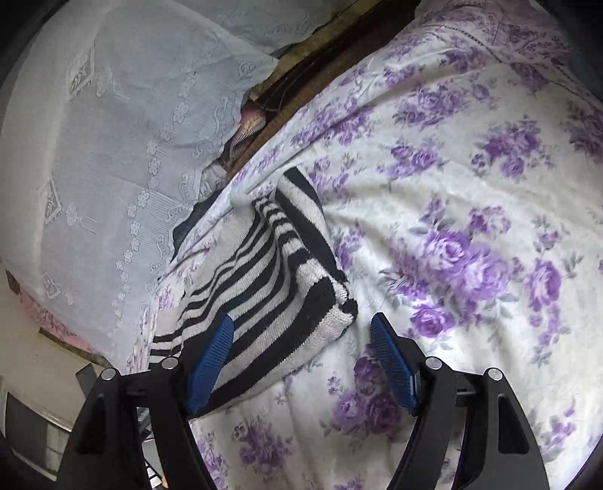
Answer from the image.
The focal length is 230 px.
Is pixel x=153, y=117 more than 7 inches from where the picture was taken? yep
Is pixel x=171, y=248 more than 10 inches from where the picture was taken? yep
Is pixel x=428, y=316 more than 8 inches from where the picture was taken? nope
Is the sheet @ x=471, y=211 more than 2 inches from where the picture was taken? yep
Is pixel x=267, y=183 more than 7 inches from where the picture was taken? yep
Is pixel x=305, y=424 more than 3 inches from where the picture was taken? yep
